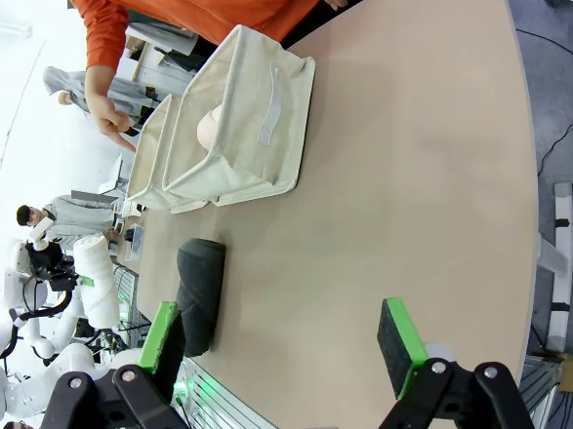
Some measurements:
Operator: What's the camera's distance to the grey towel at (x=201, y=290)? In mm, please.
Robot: About 579 mm
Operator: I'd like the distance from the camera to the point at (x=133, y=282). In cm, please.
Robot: About 206.9 cm
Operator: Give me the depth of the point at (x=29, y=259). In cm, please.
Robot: About 65.8 cm
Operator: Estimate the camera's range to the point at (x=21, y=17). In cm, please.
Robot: About 377.0 cm
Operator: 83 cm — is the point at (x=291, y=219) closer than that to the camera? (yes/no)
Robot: Yes
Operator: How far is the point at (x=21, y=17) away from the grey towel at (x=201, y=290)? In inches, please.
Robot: About 238.1 in
